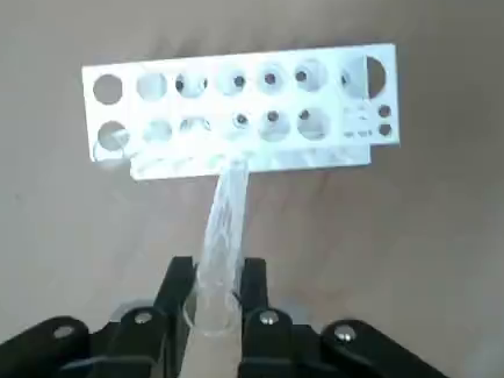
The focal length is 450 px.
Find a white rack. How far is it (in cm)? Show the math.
Pixel: (242, 106)
Edge pixels: (86, 125), (398, 102)
Apparent size = √((398 - 86)² + (125 - 102)²) = 313 px
Actual size ≈ 21.7 cm
Distance = focal length × actual size / apparent size = 450 × 21.7 / 313 = 31.2 cm
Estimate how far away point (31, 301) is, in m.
0.445
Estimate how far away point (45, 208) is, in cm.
43.3
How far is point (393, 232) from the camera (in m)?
0.416
